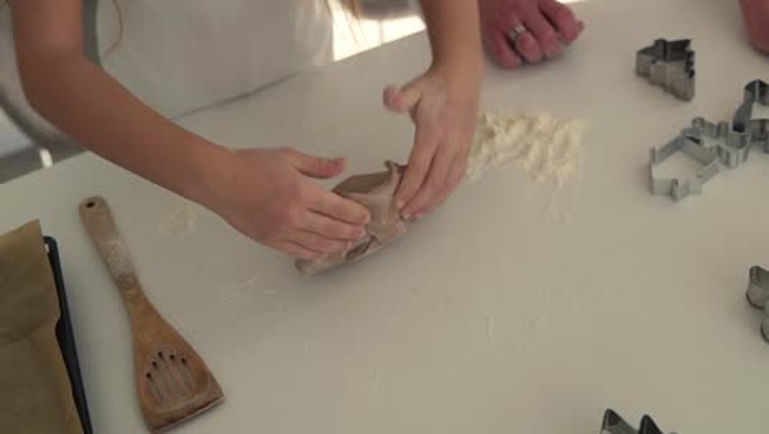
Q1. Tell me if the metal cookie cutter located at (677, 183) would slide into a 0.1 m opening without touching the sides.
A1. yep

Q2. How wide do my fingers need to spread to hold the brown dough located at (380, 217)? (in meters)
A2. 0.07 m

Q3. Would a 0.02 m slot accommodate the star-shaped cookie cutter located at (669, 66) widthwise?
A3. nope

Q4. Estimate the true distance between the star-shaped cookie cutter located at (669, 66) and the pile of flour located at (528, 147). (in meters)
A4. 0.17 m

